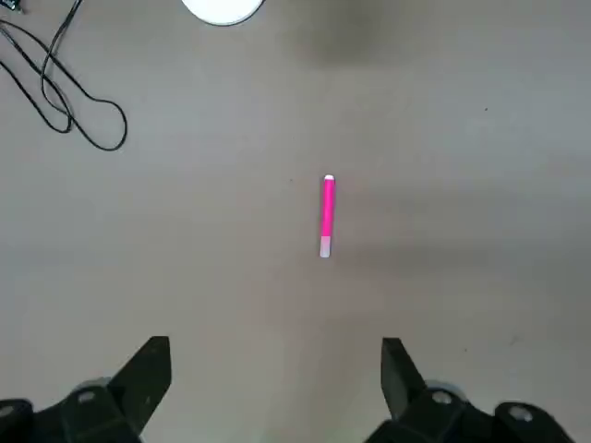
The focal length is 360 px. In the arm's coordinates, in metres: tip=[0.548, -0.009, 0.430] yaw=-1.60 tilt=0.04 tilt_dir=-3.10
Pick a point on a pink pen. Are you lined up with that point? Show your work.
Pink pen: at (329, 180)
Spot straight below the gripper: (295, 214)
Gap right in the picture ≈ 0.053 m
Gap up in the picture ≈ 0.056 m
Picture right, in the arm's axes = (cos(yaw), sin(yaw)) = (cos(-1.60), sin(-1.60)) = (-0.029, -1.000)
Picture up, in the arm's axes = (-sin(yaw), cos(yaw)) = (1.000, -0.029)
Move = gap right × picture right + gap up × picture up = 0.053 × (-0.029, -1.000) + 0.056 × (1.000, -0.029) = (0.054, -0.055) m
New position = tip + move = (0.548, -0.009) + (0.054, -0.055) = (0.602, -0.064) m
Length of the move = √(0.054² + (-0.055)²) = 0.077 m
Lined up (within 0.02 m)? 0.077 ≥ 0.02, so no
